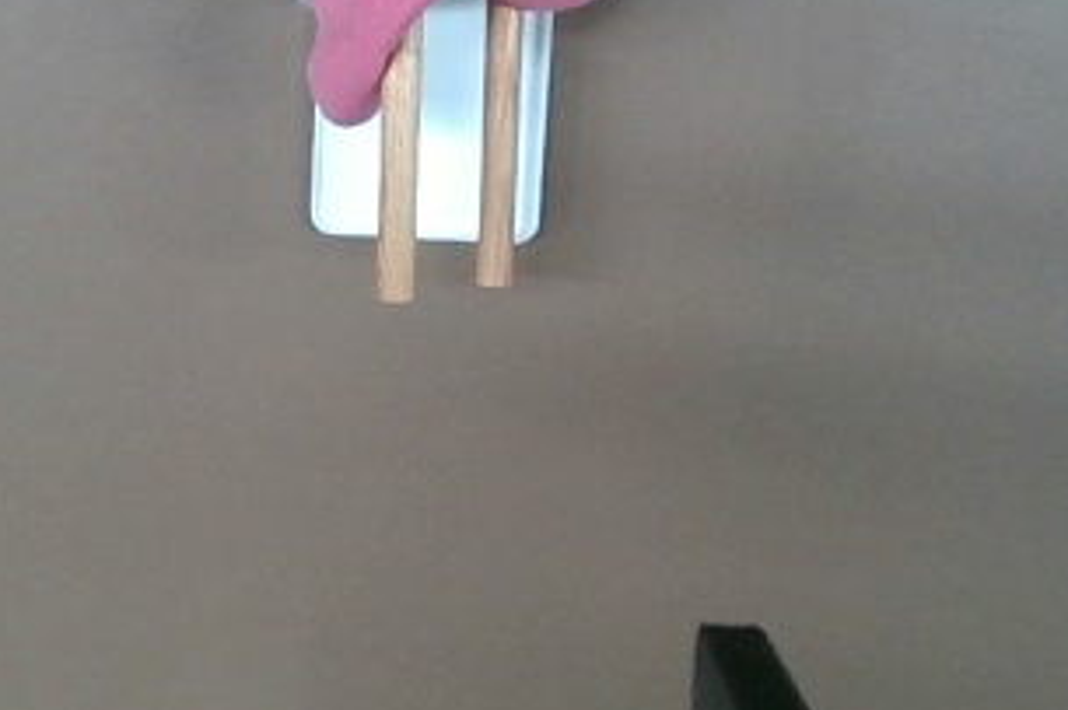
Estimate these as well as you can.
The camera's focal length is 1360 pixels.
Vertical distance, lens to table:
63 cm.
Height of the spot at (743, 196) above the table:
0 cm.
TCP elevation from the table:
48 cm.
